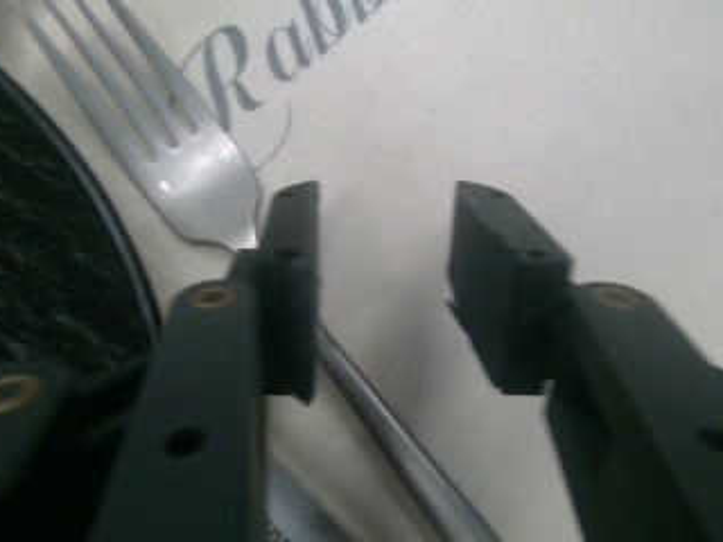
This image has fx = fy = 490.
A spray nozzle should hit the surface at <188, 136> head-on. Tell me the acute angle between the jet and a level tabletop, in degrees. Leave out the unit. 86
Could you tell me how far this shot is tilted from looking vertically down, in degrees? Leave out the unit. 10
